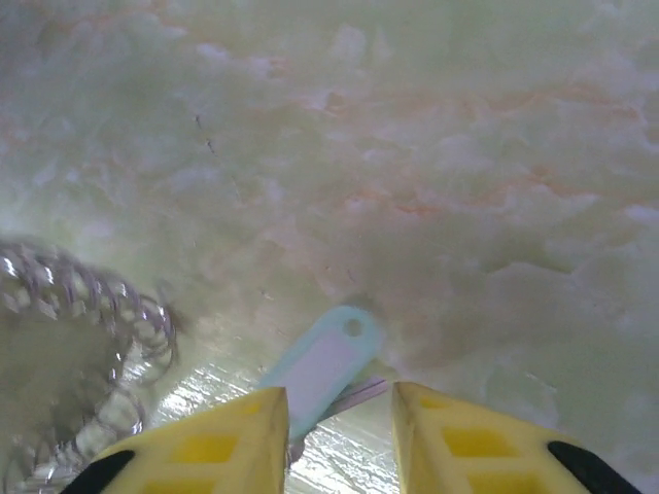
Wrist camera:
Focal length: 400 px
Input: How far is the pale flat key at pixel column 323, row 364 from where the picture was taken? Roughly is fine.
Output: approximately 0.14 m
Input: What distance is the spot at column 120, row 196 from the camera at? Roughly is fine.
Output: approximately 0.17 m
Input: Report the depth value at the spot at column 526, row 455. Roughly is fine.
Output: approximately 0.06 m
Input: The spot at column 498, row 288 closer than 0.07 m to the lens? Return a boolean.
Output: false
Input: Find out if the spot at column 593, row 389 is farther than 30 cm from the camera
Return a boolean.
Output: false
